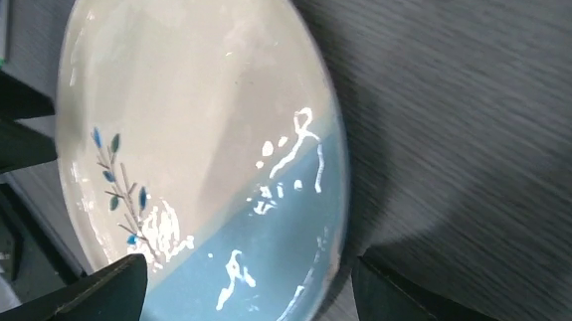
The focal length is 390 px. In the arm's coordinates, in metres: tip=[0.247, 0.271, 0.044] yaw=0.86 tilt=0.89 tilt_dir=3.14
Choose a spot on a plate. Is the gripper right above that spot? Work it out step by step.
Plate: at (201, 145)
Where the gripper would land: (283, 250)
Gap right in the picture ~ -0.046 m
Gap up in the picture ~ 0.043 m
Picture right, in the arm's axes = (cos(yaw), sin(yaw)) = (cos(0.86), sin(0.86)) = (0.652, 0.758)
Picture up, in the arm's axes = (-sin(yaw), cos(yaw)) = (-0.758, 0.652)
Move = gap right * picture right + gap up * picture up = -0.046 * (0.652, 0.758) + 0.043 * (-0.758, 0.652) = (-0.063, -0.007) m
Goal = tip + move = (0.247, 0.271) + (-0.063, -0.007) = (0.184, 0.264) m
Length of the move = sqrt((-0.063)**2 + (-0.007)**2) = 0.063 m
Lined up (within 0.02 m)? 0.063 >= 0.02, so no
